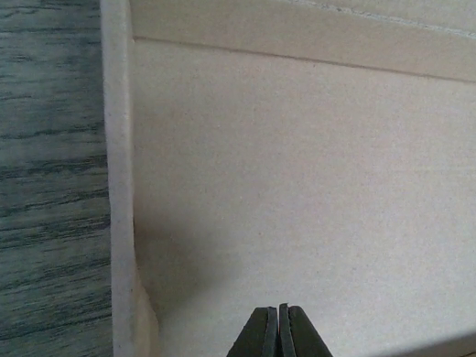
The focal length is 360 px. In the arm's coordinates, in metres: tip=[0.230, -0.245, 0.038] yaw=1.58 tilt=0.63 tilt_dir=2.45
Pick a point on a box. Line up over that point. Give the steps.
Box: at (320, 152)
Where the gripper would land: (242, 302)
Offset right in the picture ≈ 0.030 m
Offset up in the picture ≈ 0.053 m
Picture right, in the arm's axes = (cos(yaw), sin(yaw)) = (cos(1.58), sin(1.58)) = (-0.009, 1.000)
Picture up, in the arm's axes = (-sin(yaw), cos(yaw)) = (-1.000, -0.009)
Move = offset right * picture right + offset up * picture up = 0.030 * (-0.009, 1.000) + 0.053 * (-1.000, -0.009) = (-0.053, 0.030) m
Goal = tip + move = (0.230, -0.245) + (-0.053, 0.030) = (0.177, -0.215) m
Distance to move = sqrt((-0.053)^2 + 0.030^2) = 0.061 m
Lined up before moving (within 0.02 m)? 0.061 >= 0.02, so no
